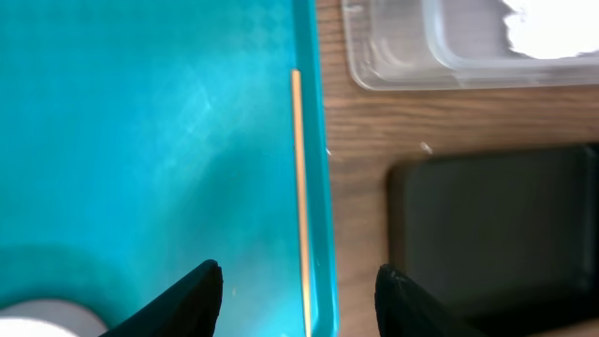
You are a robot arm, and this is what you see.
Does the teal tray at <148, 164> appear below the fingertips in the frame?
no

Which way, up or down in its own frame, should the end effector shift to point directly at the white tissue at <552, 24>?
up

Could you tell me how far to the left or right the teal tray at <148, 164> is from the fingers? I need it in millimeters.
120 millimeters left

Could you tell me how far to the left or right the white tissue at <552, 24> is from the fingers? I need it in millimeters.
230 millimeters right

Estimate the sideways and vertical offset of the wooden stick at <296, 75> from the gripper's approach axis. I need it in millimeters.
4 millimeters left and 31 millimeters up

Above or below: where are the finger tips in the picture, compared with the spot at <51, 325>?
above

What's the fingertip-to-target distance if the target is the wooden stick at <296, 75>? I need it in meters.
about 0.196 meters

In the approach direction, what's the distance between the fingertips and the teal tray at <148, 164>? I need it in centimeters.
about 14.6 centimeters

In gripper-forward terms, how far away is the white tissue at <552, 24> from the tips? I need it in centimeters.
about 23.4 centimeters

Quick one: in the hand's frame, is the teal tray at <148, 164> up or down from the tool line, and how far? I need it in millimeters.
30 millimeters down

